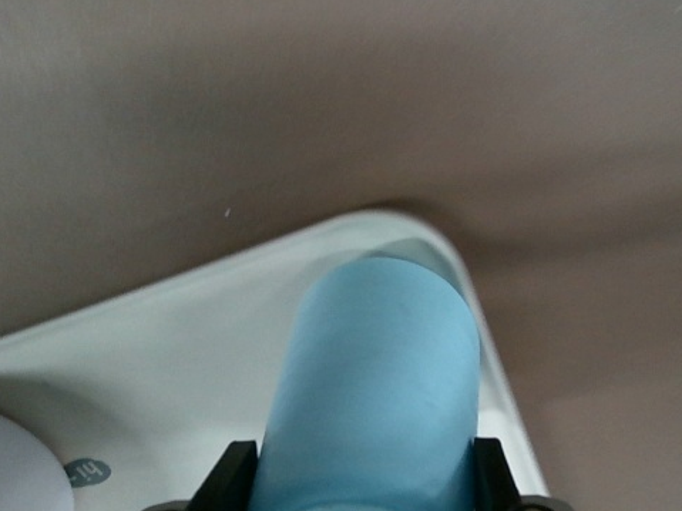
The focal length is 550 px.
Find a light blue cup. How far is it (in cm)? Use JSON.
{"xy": [362, 498], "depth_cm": 11.5}
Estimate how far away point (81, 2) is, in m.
0.17
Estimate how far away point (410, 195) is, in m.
0.20
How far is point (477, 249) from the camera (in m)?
0.20
